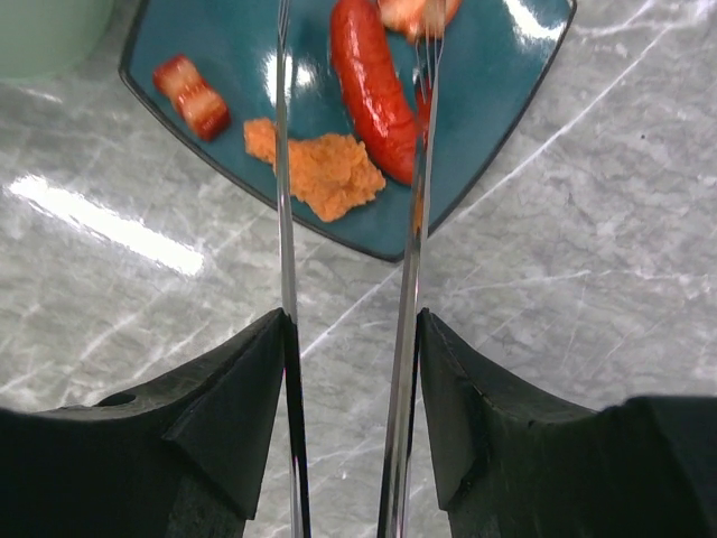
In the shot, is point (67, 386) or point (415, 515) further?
point (415, 515)

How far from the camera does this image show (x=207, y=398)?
7.9 cm

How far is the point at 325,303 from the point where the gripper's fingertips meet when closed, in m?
0.115

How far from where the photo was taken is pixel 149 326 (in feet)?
0.823

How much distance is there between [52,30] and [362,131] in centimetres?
14.1

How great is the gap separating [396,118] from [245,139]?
2.92 inches

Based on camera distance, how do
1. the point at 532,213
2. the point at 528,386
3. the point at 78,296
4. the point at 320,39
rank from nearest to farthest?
the point at 528,386 → the point at 320,39 → the point at 78,296 → the point at 532,213

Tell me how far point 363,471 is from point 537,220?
0.643 ft

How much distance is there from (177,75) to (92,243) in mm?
106

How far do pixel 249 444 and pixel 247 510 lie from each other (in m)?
0.016

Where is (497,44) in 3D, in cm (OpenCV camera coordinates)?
(6.9, -11.7, 23.1)

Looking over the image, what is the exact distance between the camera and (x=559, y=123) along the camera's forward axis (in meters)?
0.262

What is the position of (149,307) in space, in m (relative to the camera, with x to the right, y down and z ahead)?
(-0.123, 0.023, 0.249)

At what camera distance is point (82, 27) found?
204 millimetres

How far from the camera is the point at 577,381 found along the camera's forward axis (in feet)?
0.979

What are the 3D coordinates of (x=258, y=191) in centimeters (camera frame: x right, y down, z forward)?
(-5.6, -3.9, 22.7)

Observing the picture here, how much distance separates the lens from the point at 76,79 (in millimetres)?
222

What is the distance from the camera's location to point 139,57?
8.01 inches

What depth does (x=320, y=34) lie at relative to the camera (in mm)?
221

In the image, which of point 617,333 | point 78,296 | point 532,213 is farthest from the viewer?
point 617,333

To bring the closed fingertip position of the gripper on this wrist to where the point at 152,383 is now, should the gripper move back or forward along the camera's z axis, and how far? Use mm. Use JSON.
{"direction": "back", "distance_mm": 62}

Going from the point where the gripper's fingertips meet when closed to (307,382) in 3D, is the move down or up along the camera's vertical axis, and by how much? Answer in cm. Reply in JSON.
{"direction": "down", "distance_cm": 5.3}

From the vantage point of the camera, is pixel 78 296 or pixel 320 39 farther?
pixel 78 296

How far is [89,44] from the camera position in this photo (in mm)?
215

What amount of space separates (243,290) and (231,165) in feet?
0.239

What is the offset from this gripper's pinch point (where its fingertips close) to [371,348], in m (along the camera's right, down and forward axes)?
(0.008, 0.032, 0.123)
